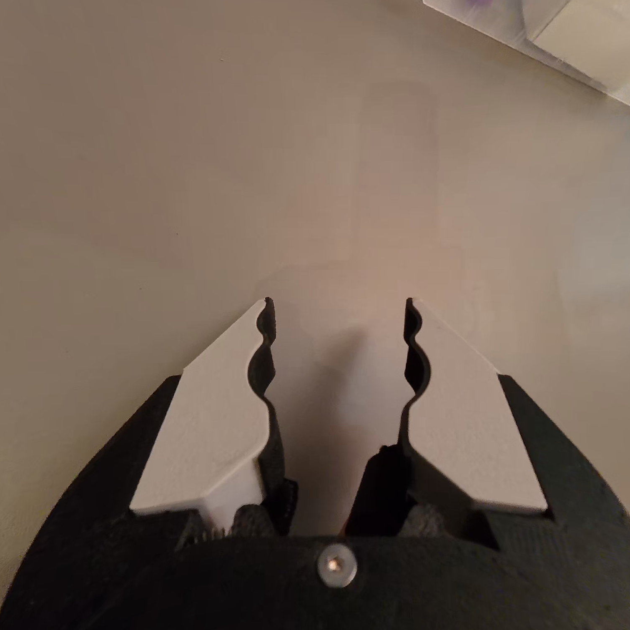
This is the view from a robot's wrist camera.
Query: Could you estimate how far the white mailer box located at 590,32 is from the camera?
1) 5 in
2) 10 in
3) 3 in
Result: 2)
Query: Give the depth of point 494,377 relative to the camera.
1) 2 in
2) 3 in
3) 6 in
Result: 2)
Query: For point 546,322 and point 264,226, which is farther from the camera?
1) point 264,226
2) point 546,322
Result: 2)
